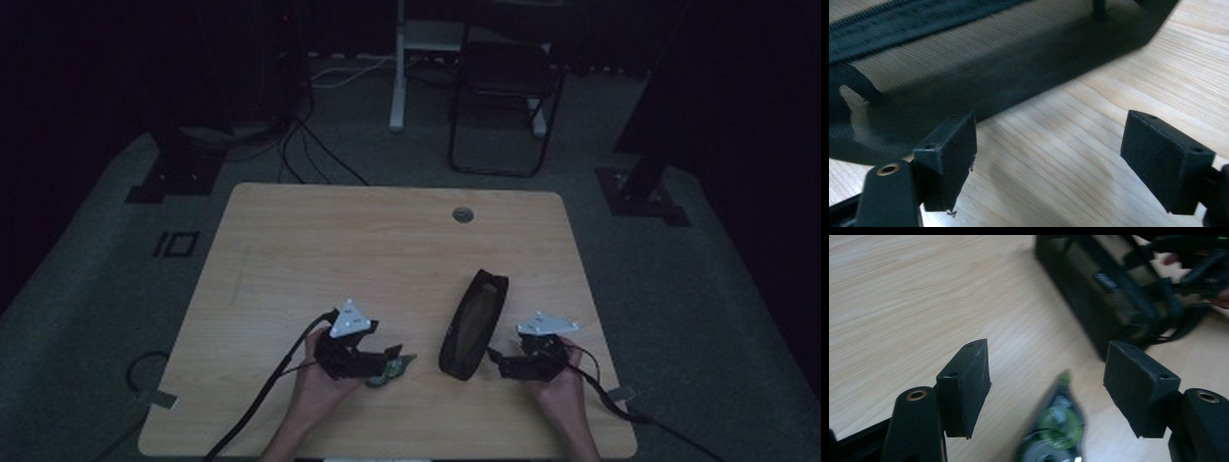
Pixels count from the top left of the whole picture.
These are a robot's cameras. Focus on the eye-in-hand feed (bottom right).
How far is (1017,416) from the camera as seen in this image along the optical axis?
0.16 m

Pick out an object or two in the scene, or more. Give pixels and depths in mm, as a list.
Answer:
- pouch (1103, 292): 199 mm

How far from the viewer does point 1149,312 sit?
0.18 m

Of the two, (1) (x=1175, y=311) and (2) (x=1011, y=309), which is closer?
(1) (x=1175, y=311)

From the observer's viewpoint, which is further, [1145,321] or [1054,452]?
[1145,321]

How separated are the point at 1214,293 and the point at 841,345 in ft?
1.12

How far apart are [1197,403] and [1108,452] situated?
0.11 m

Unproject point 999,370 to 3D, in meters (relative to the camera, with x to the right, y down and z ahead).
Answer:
(-0.027, 0.020, 0.183)

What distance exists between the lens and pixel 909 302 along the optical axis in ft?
0.70

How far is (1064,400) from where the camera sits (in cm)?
16.0

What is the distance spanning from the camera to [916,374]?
169 mm

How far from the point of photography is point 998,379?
178 mm

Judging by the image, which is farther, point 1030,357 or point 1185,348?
point 1185,348

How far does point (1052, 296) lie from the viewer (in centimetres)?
25.3

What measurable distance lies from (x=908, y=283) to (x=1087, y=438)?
245 mm

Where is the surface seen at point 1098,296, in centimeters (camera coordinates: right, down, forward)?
(6.9, -5.1, 20.3)

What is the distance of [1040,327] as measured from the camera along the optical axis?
22.1 cm

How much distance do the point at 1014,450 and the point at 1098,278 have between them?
175 mm
